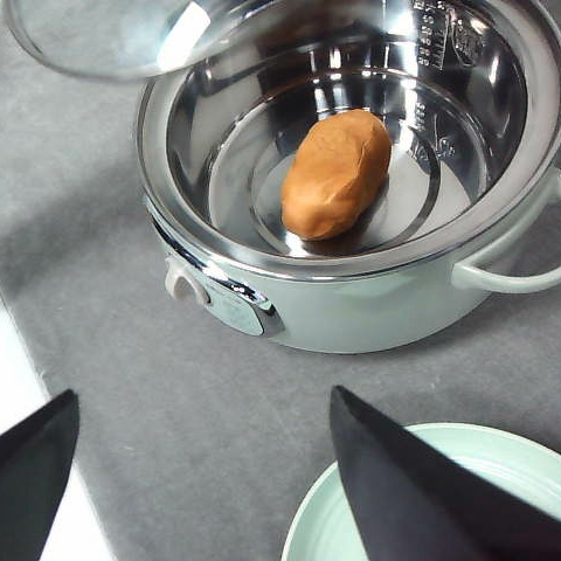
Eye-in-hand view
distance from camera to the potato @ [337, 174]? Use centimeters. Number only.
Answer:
31.8
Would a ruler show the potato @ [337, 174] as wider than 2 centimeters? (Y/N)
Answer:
Y
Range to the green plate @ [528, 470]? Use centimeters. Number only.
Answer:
30.3
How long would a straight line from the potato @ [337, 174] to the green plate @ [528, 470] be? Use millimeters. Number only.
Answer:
203
